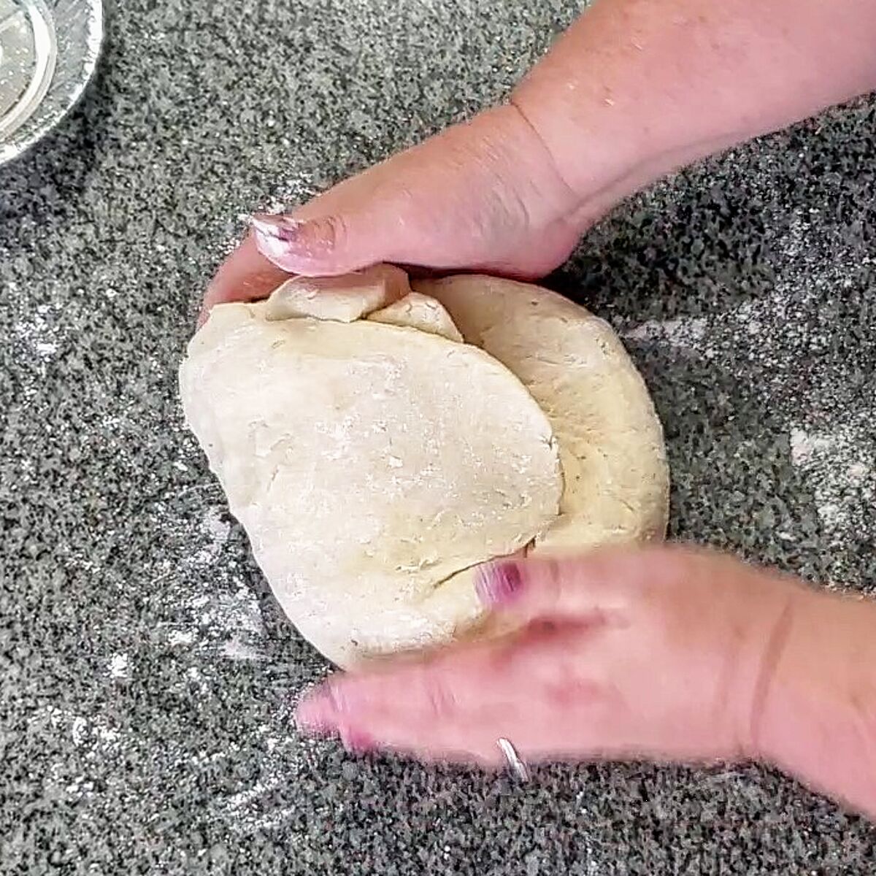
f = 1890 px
the point at 34,87 depth value (centimeters): 83
the folded dough at 417,444 distance from lens (centimeters): 68
measured depth of the point at 85,302 (centimeters): 80
straight-line distance the point at 85,302 to the folded dough at 417,444 (centimeters): 19
viewer distance to the point at 388,508 (centimeters): 67
depth of the point at 293,417 (centimeters): 68
